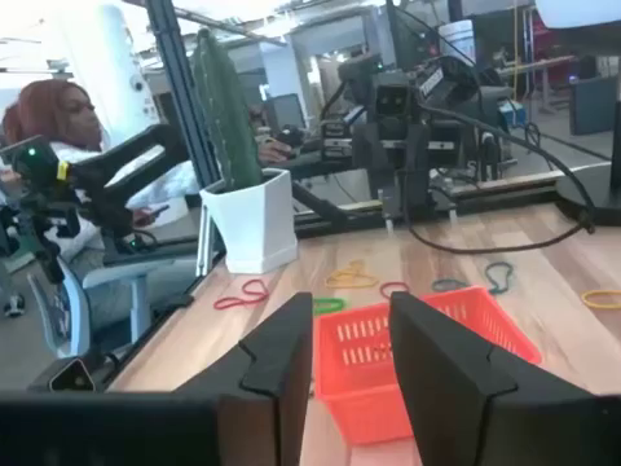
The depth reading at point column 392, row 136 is 563 mm.
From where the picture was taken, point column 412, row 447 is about 295 mm away.
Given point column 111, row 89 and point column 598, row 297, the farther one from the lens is point column 111, row 89.
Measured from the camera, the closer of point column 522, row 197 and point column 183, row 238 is point column 522, row 197.
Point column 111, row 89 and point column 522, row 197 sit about 4046 mm from each other.
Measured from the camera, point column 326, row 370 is 332 mm away.
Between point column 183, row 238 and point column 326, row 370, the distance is 628 mm.
